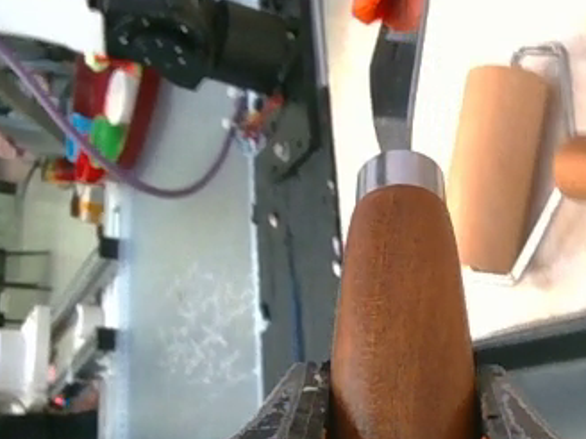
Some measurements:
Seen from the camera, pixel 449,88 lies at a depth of 44.3 centimetres.
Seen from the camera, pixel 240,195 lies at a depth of 68.8 centimetres.
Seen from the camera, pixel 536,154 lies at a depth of 35.2 centimetres.
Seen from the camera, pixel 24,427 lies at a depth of 112.1 centimetres.
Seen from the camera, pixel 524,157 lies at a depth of 34.6 centimetres.
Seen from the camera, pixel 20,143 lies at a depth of 375.1 centimetres.
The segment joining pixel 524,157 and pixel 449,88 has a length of 10.9 centimetres.
